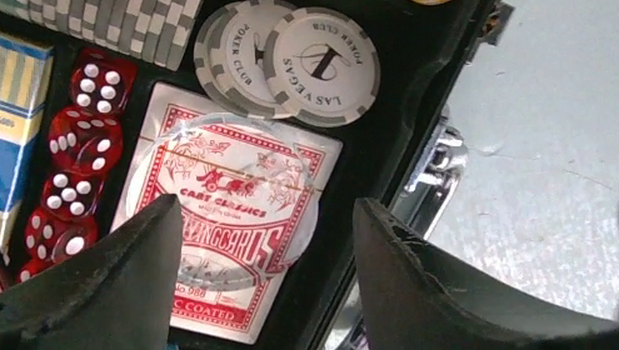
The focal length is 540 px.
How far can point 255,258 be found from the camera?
192 millimetres

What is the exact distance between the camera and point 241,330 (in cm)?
21.0

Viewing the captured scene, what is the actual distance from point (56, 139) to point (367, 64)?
0.341 feet

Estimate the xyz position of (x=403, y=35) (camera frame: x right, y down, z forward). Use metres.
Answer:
(0.030, -0.045, 0.172)

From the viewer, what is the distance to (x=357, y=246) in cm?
13.9

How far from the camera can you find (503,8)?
16.3 centimetres

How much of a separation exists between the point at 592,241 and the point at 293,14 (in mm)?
173

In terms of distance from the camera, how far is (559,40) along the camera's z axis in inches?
8.13

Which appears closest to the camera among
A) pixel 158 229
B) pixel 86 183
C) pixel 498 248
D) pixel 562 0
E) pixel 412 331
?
pixel 412 331

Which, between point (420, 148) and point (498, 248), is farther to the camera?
point (498, 248)

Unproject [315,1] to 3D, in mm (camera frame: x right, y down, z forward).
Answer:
(2, -57, 173)

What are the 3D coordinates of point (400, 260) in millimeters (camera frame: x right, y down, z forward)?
(16, 15, 98)

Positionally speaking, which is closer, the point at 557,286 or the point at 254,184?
the point at 254,184

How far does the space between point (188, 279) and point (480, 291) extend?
0.130 meters

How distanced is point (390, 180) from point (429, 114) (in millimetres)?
25

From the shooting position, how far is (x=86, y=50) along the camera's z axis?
159 millimetres

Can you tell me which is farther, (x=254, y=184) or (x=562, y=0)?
(x=562, y=0)

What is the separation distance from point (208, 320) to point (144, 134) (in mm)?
79

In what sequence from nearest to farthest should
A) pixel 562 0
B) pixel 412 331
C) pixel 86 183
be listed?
pixel 412 331 → pixel 86 183 → pixel 562 0

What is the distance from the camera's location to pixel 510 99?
214 mm

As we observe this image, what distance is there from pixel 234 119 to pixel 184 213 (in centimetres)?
3.8

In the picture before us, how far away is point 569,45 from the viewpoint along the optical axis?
20.8 centimetres

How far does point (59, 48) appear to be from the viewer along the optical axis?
0.509 feet
